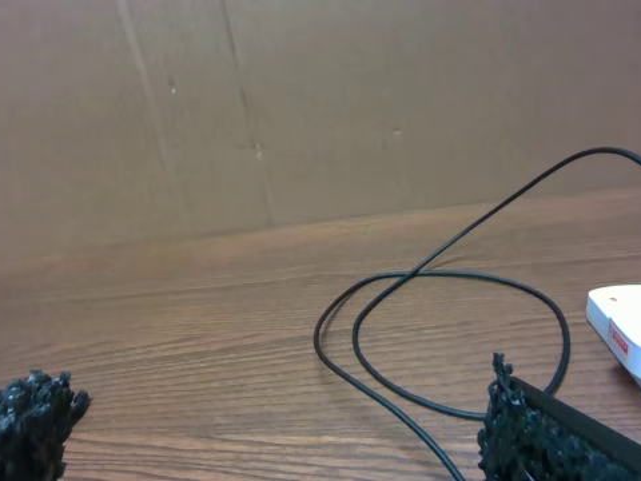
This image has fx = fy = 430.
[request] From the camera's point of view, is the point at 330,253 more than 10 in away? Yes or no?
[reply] yes
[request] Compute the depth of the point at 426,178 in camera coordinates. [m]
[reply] around 0.603 m
